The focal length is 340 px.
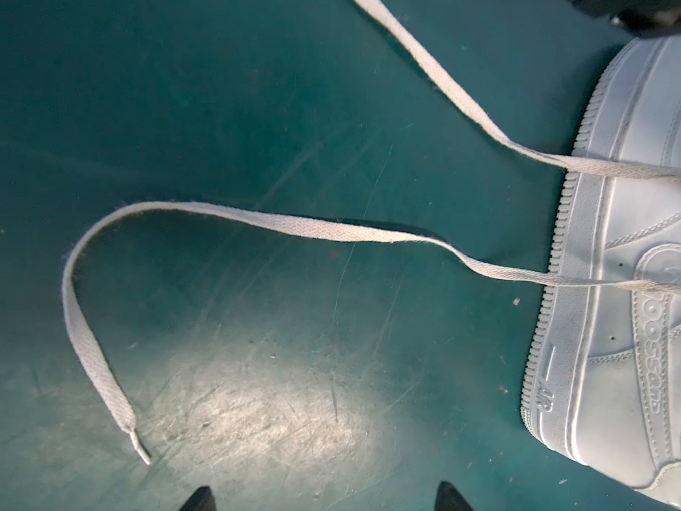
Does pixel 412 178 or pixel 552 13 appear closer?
pixel 412 178

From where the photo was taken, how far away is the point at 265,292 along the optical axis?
156 millimetres

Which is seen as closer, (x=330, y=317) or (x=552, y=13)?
(x=330, y=317)

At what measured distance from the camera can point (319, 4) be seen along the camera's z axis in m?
0.159

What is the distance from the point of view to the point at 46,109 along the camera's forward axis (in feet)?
0.381

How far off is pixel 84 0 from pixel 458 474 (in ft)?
1.002

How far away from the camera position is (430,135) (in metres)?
0.193

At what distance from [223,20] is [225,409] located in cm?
15.2

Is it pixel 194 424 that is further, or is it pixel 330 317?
pixel 330 317

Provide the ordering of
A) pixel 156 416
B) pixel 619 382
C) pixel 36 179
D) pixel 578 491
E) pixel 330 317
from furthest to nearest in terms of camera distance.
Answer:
pixel 578 491
pixel 619 382
pixel 330 317
pixel 156 416
pixel 36 179

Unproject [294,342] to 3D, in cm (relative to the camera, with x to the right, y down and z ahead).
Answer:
(-2.4, 4.2, 16.5)

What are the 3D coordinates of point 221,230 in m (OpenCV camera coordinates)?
(-0.052, -0.009, 0.145)

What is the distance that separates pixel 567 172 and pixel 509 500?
24.0 centimetres

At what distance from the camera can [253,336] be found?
155mm

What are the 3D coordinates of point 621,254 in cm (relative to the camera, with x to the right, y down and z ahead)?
(16.7, 0.1, 21.5)

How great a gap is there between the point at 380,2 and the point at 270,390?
0.580ft

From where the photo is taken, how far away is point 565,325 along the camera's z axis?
23.3cm

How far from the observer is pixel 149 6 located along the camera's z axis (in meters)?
0.129

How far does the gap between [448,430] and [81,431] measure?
0.684 feet

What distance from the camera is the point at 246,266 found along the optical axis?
15.1 cm

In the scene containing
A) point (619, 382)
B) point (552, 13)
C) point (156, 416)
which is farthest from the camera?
point (552, 13)

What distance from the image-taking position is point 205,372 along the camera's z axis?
0.145 m

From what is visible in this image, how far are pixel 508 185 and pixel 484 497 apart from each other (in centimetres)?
21.6
